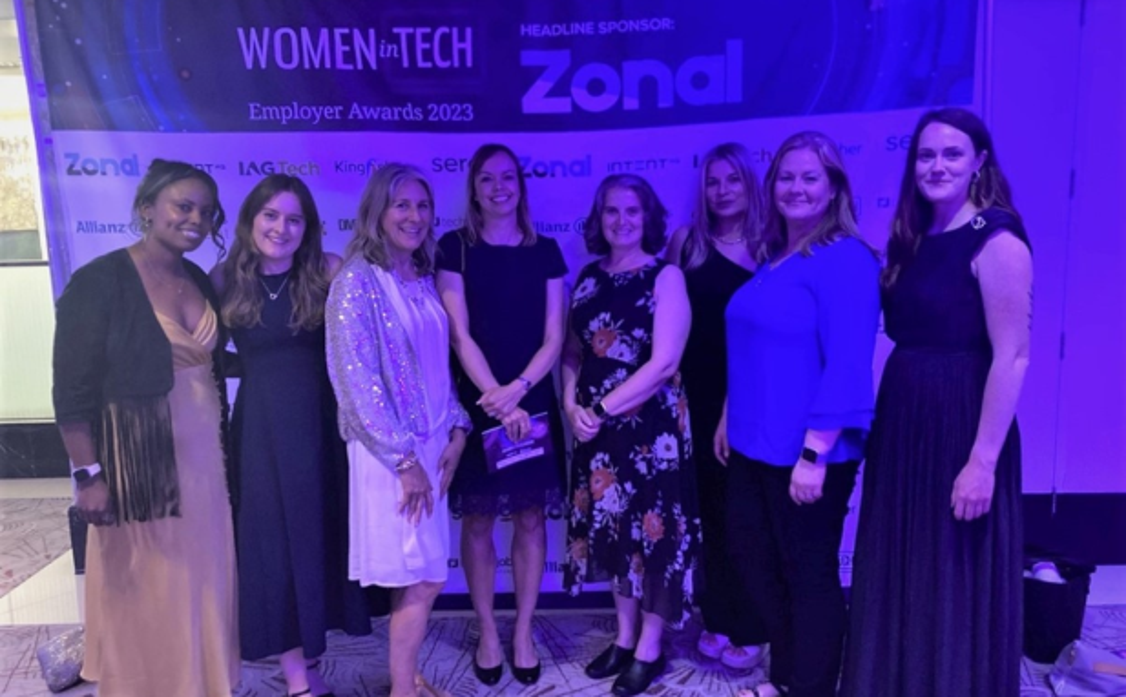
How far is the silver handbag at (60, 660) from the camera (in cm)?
257.8
